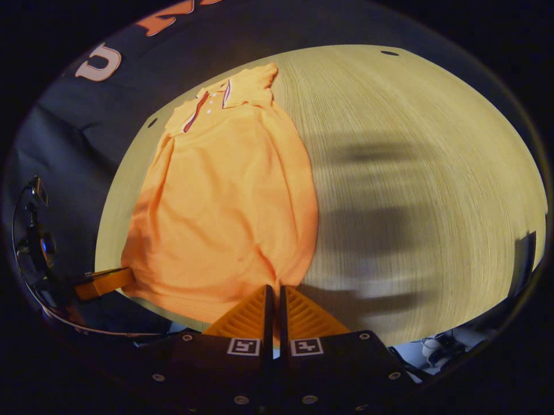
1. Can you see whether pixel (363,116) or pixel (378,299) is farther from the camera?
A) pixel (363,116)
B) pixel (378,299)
A
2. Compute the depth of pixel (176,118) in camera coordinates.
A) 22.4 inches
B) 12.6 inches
B
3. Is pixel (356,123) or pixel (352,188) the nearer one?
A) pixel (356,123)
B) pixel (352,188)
B
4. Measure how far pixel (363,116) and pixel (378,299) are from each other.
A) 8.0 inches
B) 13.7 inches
A
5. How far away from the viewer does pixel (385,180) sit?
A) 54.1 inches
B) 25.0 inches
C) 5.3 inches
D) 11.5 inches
C
